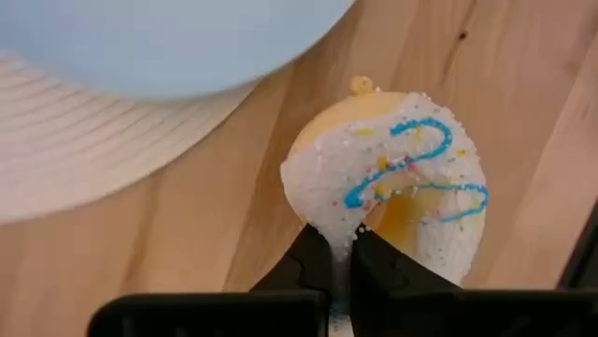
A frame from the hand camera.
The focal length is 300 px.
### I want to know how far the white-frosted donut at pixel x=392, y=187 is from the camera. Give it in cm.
9.3 cm

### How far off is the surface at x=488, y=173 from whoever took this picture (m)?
0.168 m

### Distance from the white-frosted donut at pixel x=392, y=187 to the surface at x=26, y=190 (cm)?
16.3 cm

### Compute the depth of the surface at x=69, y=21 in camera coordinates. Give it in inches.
4.6 in

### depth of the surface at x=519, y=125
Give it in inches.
6.5 in

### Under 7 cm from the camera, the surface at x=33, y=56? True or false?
False

